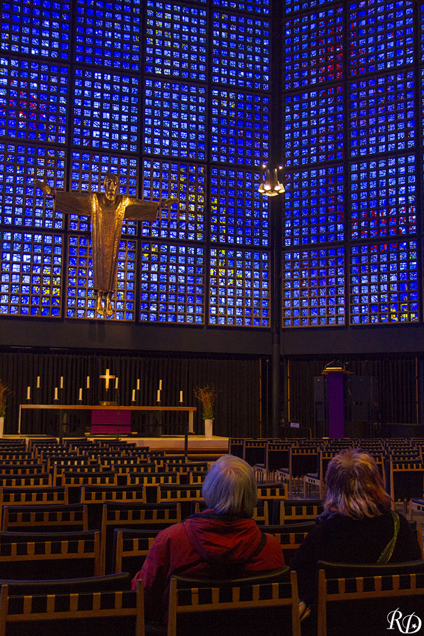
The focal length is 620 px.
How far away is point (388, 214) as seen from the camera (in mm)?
22531

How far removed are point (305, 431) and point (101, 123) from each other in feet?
44.2

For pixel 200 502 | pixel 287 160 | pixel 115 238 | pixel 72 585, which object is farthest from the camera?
pixel 287 160

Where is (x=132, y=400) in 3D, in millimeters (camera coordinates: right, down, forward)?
(-2472, 2559, 19344)

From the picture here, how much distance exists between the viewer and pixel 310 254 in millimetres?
23391

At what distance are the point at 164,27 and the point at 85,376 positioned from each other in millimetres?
13423

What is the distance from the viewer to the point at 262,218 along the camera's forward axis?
23.9 m

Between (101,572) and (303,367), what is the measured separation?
67.0ft

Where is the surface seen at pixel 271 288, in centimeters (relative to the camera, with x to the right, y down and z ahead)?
(226, -112, 2361)

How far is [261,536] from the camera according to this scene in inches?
107

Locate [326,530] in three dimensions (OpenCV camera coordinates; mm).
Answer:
(574, 1059, 3105)

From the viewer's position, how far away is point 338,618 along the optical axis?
2508 millimetres

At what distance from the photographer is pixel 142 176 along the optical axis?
2261 cm

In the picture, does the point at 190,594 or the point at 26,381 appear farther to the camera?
the point at 26,381

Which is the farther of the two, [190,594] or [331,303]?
[331,303]

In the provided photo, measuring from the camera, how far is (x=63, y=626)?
215cm

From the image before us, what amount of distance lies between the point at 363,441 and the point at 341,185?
13.1 metres

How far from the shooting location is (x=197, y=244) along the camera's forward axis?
75.2 ft

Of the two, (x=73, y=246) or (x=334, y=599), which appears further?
(x=73, y=246)

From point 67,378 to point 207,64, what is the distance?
42.4 ft

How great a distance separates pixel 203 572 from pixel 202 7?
25039mm

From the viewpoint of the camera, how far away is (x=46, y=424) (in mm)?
19734

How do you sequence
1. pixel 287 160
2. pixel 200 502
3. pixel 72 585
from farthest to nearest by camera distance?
pixel 287 160 → pixel 200 502 → pixel 72 585
